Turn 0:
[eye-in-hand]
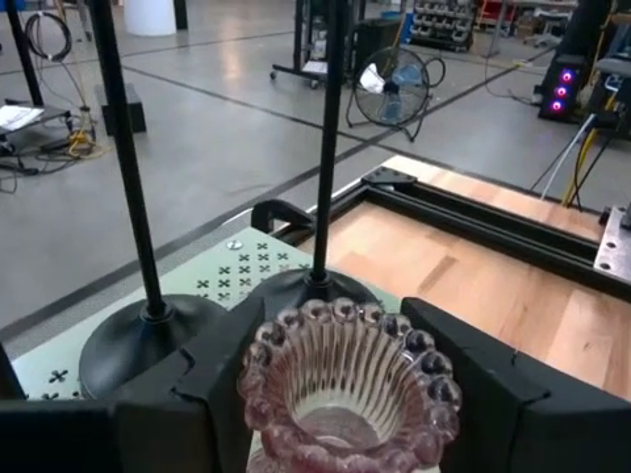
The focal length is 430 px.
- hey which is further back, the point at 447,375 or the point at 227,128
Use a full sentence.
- For the point at 447,375 versus the point at 227,128, the deeper object is the point at 227,128.
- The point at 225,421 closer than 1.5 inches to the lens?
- No
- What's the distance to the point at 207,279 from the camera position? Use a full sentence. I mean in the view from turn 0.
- The camera is separated from the point at 207,279 by 8.5 inches.
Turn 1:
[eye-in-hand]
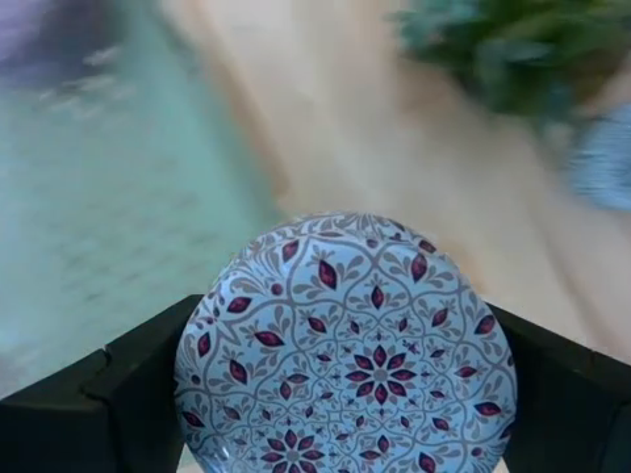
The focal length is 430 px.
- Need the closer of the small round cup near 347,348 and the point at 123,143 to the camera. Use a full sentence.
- Depth-wise, of the small round cup near 347,348 and the point at 123,143, the nearer is the small round cup near 347,348.
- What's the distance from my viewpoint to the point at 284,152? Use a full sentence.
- Along the camera's viewing axis, the point at 284,152 is 11.1 inches out.
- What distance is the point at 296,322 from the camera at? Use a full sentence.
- Relative to the camera, the point at 296,322 sits at a depth of 2.9 inches.
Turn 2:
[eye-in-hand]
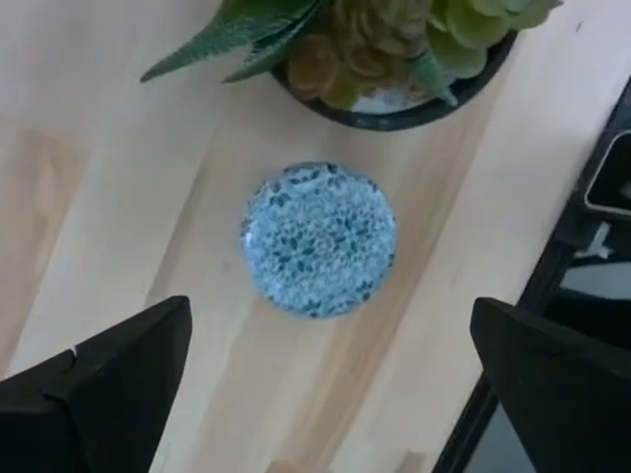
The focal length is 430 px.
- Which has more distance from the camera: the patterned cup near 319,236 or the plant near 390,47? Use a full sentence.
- Comparing the patterned cup near 319,236 and the plant near 390,47, the more distant object is the patterned cup.
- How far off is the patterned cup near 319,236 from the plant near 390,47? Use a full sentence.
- A straight line from the plant near 390,47 to the patterned cup near 319,236 would be 2.7 inches long.
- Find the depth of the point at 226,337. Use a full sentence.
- The estimated depth of the point at 226,337 from the camera is 7.8 inches.
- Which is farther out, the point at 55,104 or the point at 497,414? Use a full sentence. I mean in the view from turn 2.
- Of the point at 55,104 and the point at 497,414, the one farther from the camera is the point at 497,414.
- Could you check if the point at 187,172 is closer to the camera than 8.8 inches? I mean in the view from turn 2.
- Yes
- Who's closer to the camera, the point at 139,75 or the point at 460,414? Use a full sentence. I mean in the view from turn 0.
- Of the point at 460,414 and the point at 139,75, the one nearer the lens is the point at 460,414.
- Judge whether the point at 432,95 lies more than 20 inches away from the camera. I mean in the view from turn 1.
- No
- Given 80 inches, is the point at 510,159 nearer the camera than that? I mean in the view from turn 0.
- No
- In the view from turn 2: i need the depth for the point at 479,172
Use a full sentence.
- The range from the camera to the point at 479,172 is 8.4 inches.
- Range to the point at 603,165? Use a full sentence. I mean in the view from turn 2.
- From the look of it, the point at 603,165 is 8.7 inches from the camera.
